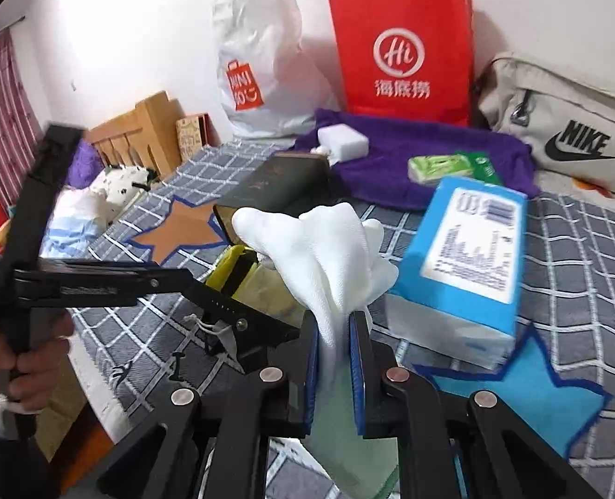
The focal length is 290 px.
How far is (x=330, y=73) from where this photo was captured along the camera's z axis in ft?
1.783

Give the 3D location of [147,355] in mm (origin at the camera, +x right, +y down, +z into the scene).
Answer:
(-156, 101, 231)

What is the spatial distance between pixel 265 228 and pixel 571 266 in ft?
0.934

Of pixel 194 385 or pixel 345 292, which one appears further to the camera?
pixel 194 385

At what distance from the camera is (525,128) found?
312mm

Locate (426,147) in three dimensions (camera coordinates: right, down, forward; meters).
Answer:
(0.188, -0.164, 0.408)

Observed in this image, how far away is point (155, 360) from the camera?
0.225m

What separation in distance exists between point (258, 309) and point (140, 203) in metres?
0.368

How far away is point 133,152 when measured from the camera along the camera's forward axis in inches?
44.17

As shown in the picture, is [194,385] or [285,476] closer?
[285,476]

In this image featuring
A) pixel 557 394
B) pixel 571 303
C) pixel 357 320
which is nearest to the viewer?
pixel 357 320

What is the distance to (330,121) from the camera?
475 mm

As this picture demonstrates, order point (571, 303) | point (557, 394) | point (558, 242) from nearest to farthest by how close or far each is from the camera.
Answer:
1. point (557, 394)
2. point (571, 303)
3. point (558, 242)

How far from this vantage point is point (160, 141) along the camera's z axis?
0.876 m

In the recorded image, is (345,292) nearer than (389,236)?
Yes

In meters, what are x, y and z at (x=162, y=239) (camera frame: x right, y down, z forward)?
(-0.204, -0.013, 0.366)

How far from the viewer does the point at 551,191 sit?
11.25 inches

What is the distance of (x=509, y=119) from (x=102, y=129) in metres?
1.670

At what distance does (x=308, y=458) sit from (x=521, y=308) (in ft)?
0.665

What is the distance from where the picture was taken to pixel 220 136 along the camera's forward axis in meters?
0.876

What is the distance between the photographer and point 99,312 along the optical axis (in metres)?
0.281

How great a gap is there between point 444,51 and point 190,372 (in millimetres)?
518

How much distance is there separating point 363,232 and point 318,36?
0.603 meters
